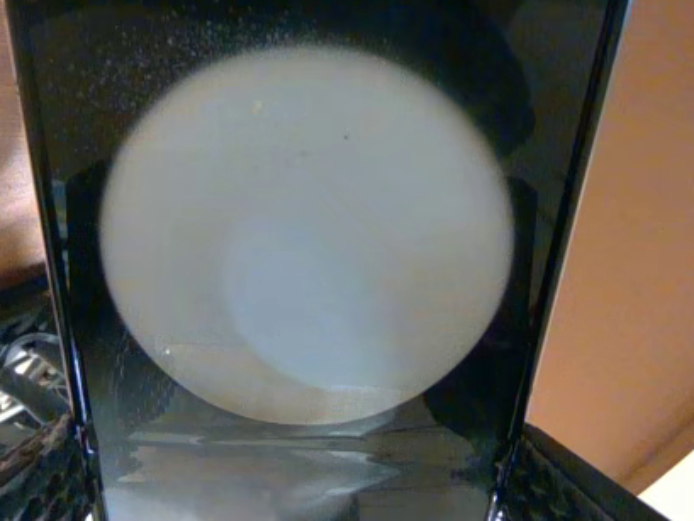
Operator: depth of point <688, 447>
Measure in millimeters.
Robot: 832 millimeters
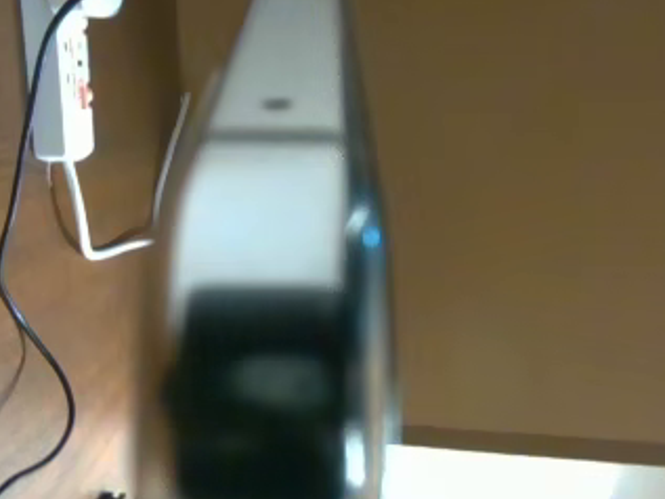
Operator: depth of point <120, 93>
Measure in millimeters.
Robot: 661 millimeters
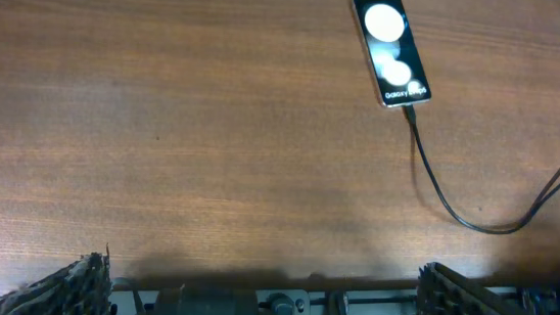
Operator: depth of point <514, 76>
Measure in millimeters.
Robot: 478 millimeters
